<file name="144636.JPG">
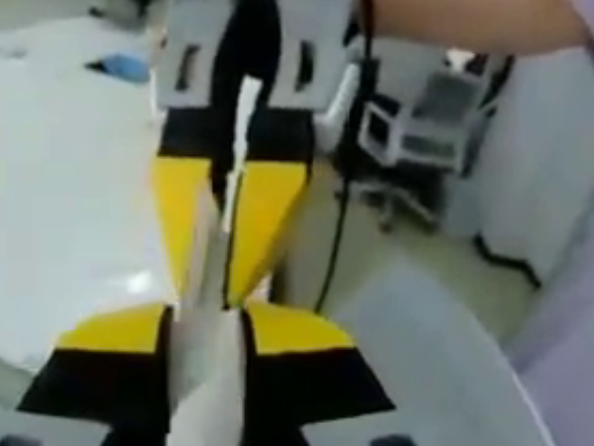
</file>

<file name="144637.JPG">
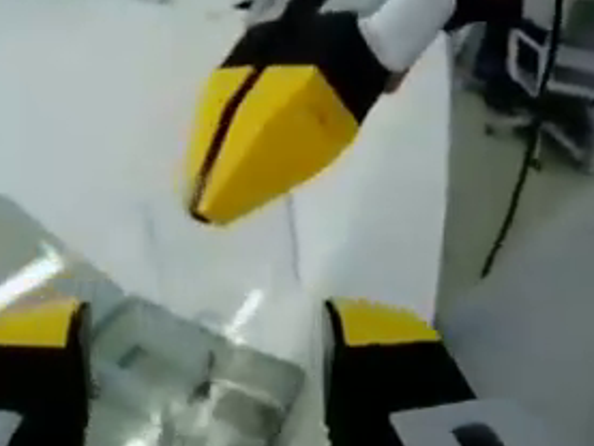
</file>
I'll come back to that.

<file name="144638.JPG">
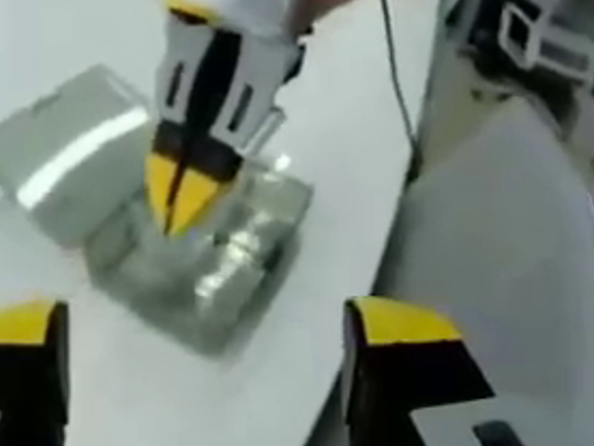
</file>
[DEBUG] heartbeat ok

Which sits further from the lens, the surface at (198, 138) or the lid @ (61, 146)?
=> the lid @ (61, 146)
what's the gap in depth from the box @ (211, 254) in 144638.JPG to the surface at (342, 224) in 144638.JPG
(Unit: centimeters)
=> 12.0 centimeters
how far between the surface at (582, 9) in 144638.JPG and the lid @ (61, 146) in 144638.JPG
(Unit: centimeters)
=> 241.0 centimeters
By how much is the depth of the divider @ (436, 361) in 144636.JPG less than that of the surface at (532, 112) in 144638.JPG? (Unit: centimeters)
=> 10.7 centimeters
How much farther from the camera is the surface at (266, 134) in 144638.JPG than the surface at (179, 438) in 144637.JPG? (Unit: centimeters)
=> 3.6 centimeters
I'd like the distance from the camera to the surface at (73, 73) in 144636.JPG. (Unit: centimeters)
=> 87.6 centimeters
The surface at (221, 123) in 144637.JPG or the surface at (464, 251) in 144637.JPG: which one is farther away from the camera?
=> the surface at (464, 251) in 144637.JPG
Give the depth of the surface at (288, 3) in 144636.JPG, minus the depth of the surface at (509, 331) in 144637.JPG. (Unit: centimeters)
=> -11.3 centimeters
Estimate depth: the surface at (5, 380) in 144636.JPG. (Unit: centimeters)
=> 23.9 centimeters
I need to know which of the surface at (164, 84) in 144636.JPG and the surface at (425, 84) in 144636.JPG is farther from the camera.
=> the surface at (425, 84) in 144636.JPG
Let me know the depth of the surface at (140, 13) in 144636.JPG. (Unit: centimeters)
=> 180.2 centimeters
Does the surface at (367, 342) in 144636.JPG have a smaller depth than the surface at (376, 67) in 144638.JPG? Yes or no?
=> yes
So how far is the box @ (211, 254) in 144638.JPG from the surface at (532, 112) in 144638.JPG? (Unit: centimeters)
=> 30.9 centimeters
